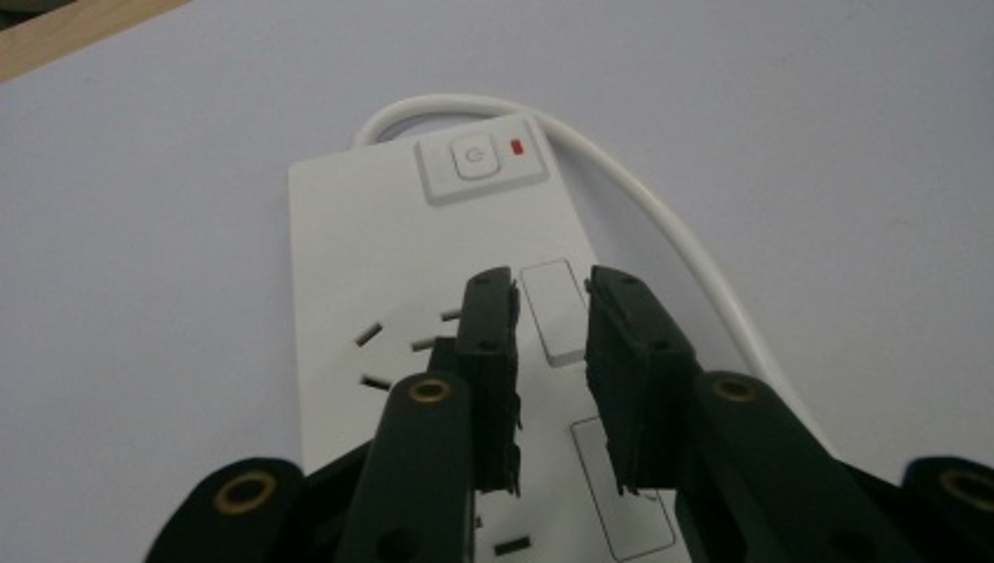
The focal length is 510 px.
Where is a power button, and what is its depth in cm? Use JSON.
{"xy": [477, 165], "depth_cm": 16.0}
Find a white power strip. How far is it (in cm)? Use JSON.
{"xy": [439, 205], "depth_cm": 15.5}
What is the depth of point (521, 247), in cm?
14.6
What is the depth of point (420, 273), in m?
0.143
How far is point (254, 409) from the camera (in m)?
0.151
